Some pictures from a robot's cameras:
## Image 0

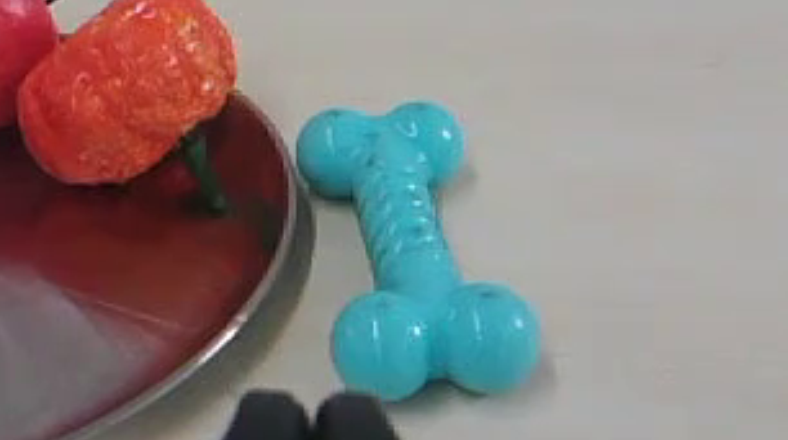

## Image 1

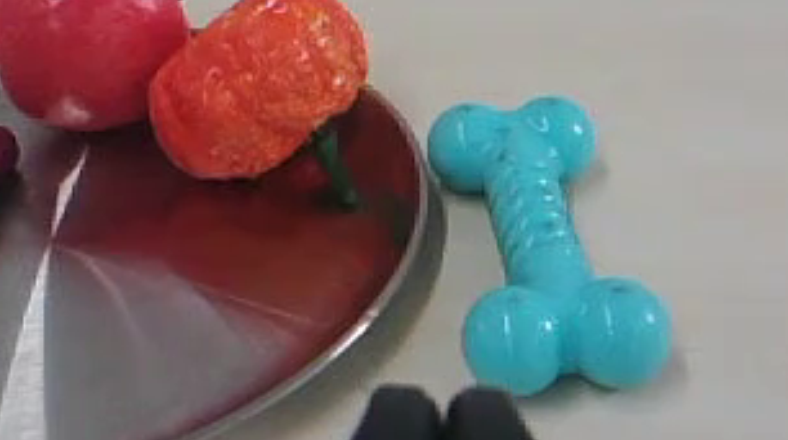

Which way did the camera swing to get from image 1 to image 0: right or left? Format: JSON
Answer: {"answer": "right"}
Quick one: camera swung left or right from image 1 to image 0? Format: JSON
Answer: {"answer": "right"}
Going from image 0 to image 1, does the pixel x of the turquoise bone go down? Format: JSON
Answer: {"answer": "no"}
